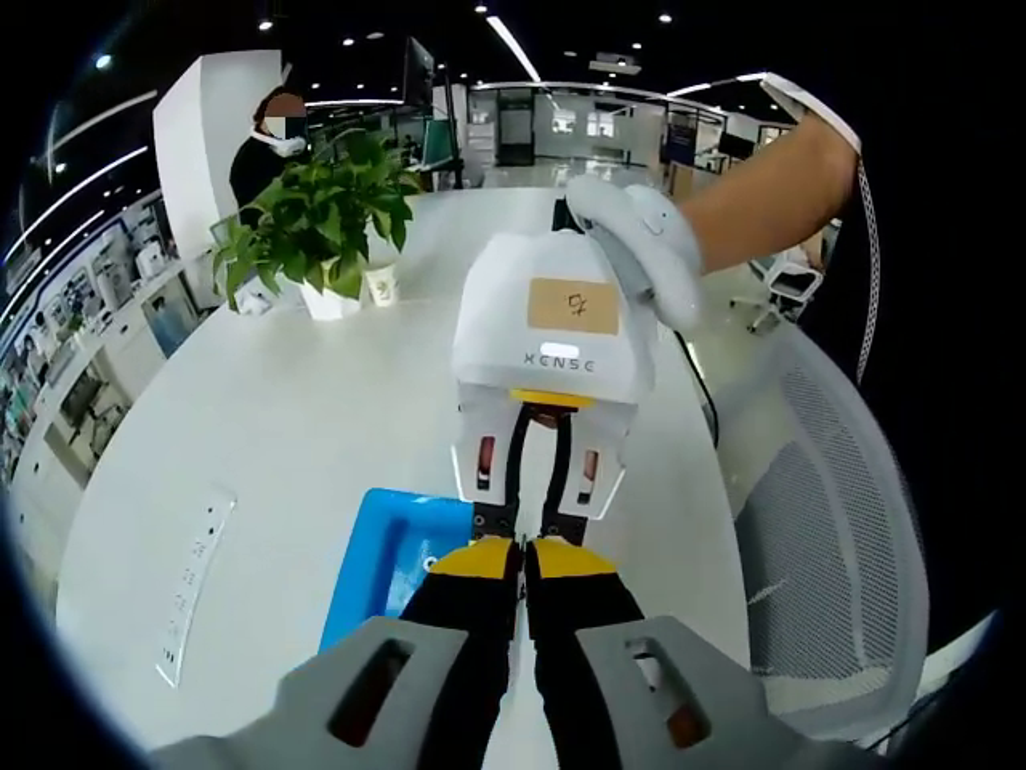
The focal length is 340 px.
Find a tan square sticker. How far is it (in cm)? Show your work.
Location: (571, 305)
Endpoints: (530, 302), (618, 309)
Span in pixels = sqrt((618 - 530)^2 + (309 - 302)^2) = 88 px
Real span: about 2.5 cm
Distance from the camera = focal length * real span / span in pixels = 340 * 2.5 / 88 = 9.7 cm
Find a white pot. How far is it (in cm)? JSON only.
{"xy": [326, 305], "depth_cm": 55.2}
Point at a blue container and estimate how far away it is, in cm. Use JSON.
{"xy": [404, 530], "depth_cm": 28.8}
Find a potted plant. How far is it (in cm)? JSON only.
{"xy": [308, 236], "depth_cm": 42.9}
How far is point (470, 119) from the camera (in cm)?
416.6
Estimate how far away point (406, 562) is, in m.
0.27
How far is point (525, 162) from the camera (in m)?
4.76
